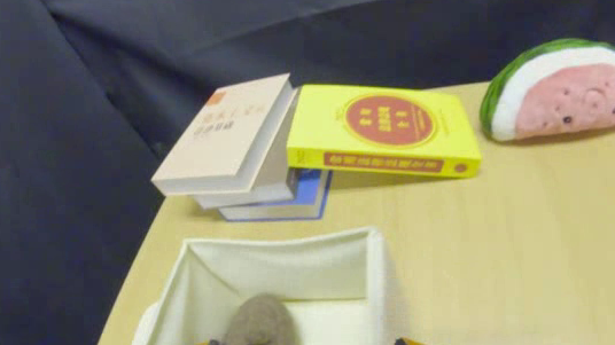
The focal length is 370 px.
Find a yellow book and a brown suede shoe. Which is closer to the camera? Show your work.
Yellow book: at (367, 130), depth ≈ 50.7 cm
Brown suede shoe: at (261, 342), depth ≈ 34.1 cm
Depths: 34.1 < 50.7
Answer: brown suede shoe
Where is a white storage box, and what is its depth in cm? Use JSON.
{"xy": [332, 276], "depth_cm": 34.1}
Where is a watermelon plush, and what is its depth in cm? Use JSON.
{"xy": [571, 87], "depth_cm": 41.2}
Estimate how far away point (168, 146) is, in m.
1.020
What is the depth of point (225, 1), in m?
0.708
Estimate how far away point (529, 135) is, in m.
0.485
